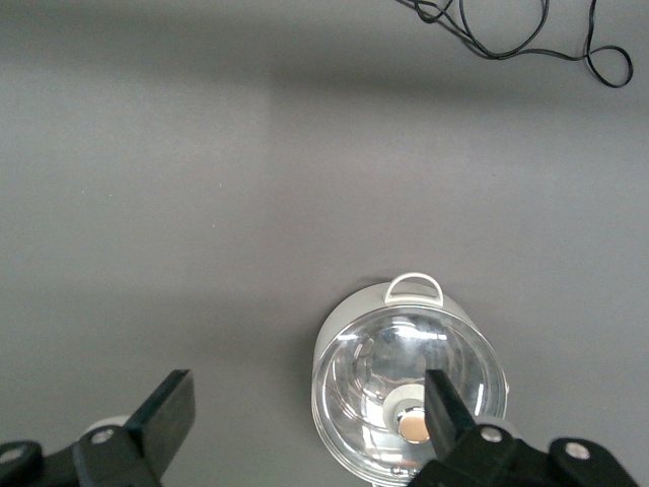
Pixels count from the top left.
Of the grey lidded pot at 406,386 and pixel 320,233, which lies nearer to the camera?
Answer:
grey lidded pot at 406,386
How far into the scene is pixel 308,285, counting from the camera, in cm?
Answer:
60.3
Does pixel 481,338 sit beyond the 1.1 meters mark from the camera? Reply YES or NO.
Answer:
NO
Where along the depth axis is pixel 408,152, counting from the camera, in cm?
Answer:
57.6
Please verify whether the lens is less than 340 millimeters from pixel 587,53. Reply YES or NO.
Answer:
NO
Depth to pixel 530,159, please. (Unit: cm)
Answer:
57.3
